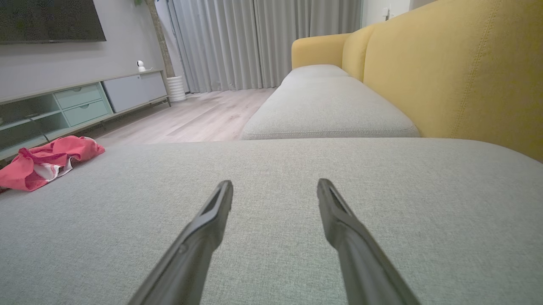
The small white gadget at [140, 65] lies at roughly 2.60m from the camera.
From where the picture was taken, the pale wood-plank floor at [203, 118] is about 2.22m away.
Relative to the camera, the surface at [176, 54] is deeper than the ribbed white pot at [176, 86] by 0.49m.
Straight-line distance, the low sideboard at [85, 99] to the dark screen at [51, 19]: 0.78m.
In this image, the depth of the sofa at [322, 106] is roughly 0.72m.
